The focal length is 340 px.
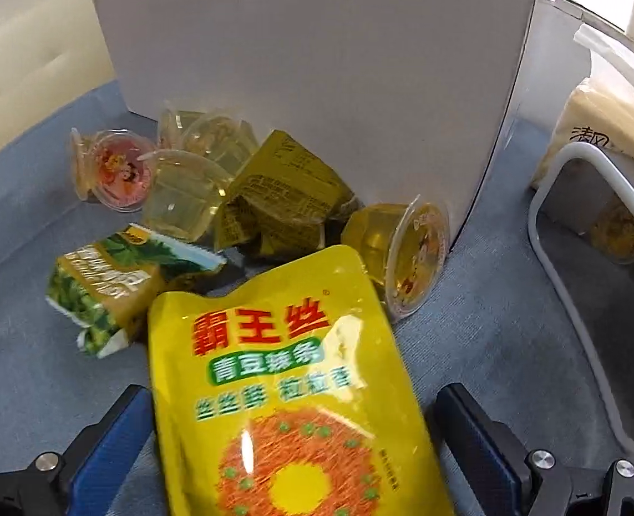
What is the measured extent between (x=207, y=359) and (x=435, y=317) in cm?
8.8

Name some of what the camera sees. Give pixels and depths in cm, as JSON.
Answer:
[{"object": "big yellow pouch", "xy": [298, 422], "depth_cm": 8.9}, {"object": "green packet", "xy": [110, 289], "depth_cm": 10.9}]

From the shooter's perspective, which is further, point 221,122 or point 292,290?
point 221,122

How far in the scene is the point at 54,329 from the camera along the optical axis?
0.407ft

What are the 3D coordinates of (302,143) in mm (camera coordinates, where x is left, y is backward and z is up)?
(6, -155, 54)

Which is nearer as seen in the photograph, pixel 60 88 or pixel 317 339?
pixel 317 339

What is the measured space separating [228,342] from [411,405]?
0.061 m

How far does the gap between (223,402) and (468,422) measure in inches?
2.89

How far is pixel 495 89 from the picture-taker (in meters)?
0.084

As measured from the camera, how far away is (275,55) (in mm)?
125

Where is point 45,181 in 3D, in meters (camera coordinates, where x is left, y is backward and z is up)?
(0.206, -0.197, 0.065)

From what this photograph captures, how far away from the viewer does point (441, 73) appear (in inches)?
3.62

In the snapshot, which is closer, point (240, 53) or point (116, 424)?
point (116, 424)

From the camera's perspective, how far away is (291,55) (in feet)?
0.399

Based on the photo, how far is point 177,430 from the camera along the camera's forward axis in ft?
0.291

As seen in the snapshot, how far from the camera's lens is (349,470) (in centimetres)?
8.3

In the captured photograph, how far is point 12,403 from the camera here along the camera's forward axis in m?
0.099

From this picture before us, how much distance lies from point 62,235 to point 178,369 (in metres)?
0.132
